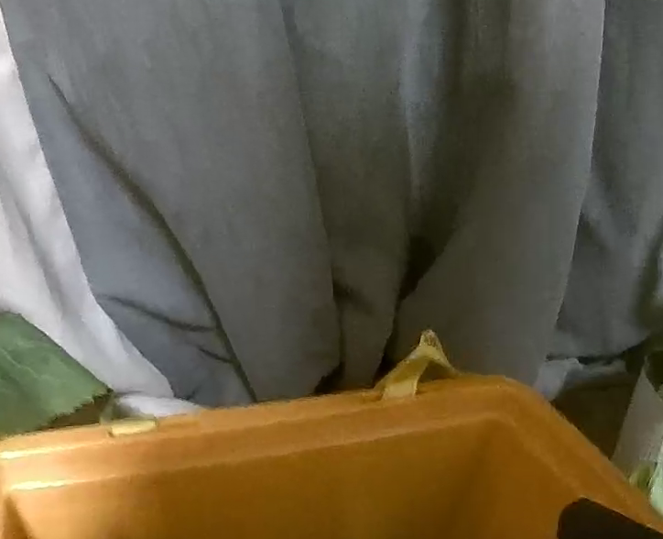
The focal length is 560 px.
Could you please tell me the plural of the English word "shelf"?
Shelves.
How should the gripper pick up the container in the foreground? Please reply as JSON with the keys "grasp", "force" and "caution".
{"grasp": "pinch the rim from above", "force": "moderate", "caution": "avoid catching the fabric behind it or the yellowish piece on the rim"}
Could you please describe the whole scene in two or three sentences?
An orange, open-topped container fills the lower part of the view, with a dry-looking yellowish piece resting on its far rim. Behind it hangs grey fabric in loose folds, with paler fabric at the left. A green leaf shows at the left edge, and a dark rounded shape enters at the lower right.
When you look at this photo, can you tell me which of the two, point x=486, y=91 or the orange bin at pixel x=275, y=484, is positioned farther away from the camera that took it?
Point x=486, y=91.
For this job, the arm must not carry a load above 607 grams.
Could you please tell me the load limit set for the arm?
The arm's load limit is 607 grams.
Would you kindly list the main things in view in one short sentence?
I can see an orange container, grey and whitish fabric, a green leaf, a yellowish dry piece and a dark shape at the lower right.
